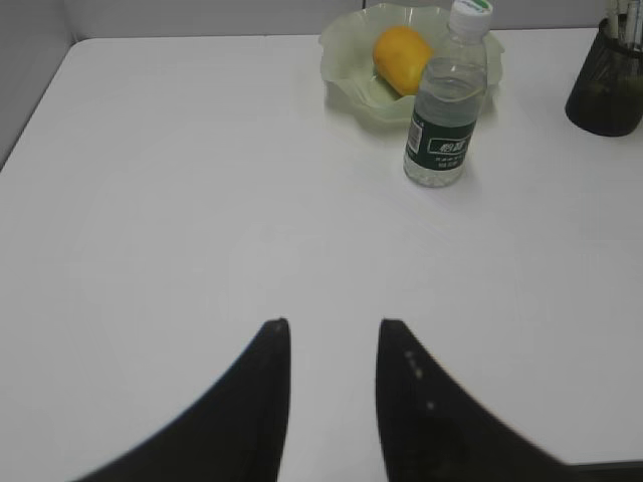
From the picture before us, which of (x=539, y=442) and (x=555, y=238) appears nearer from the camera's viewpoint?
(x=539, y=442)

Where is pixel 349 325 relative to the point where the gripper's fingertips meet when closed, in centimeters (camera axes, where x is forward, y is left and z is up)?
(26.2, -1.9, -4.3)

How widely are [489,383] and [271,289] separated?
178 millimetres

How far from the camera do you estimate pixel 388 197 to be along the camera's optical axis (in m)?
0.475

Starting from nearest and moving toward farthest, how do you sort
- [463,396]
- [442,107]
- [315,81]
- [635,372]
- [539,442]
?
[463,396], [539,442], [635,372], [442,107], [315,81]

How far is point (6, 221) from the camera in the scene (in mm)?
449

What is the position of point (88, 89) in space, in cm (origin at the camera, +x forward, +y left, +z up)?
(58.9, 27.4, 15.8)

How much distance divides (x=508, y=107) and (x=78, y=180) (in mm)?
471

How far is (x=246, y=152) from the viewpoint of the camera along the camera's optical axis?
1.698 feet

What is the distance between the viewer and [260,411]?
8.0cm

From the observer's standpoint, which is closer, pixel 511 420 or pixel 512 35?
pixel 511 420

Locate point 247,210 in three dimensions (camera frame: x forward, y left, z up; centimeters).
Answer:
(46.2, 6.9, 1.3)

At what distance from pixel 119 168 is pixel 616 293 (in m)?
0.465

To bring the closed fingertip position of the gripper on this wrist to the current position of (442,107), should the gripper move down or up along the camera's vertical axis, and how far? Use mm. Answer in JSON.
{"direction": "up", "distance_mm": 134}

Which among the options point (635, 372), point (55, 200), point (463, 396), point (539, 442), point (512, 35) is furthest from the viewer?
point (512, 35)

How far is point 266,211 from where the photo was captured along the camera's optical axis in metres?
0.461

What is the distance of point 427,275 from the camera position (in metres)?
0.414

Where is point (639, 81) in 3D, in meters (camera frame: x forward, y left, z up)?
(0.496, -0.316, 0.141)

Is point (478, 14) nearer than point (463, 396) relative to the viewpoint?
No

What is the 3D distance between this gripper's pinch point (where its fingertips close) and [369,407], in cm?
24.0

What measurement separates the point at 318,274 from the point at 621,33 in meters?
0.410

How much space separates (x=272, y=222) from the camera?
452 millimetres

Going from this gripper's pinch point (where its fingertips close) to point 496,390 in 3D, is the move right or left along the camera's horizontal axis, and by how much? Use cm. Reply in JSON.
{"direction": "right", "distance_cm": 12.0}

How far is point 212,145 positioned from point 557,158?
36.0cm

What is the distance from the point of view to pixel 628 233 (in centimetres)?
44.8

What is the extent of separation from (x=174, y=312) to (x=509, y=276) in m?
0.274

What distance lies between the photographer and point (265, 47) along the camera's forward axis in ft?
2.159
